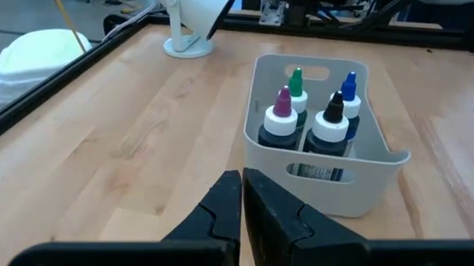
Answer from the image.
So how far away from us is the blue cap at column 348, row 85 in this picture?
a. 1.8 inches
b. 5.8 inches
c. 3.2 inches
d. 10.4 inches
d
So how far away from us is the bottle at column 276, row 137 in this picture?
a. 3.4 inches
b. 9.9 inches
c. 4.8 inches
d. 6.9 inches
b
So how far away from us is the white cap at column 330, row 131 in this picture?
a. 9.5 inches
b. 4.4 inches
a
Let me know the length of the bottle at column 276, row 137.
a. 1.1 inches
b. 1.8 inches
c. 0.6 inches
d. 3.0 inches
b
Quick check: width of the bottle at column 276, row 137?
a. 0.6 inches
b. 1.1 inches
b
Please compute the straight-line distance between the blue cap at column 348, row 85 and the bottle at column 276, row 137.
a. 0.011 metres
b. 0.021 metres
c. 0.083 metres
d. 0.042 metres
c
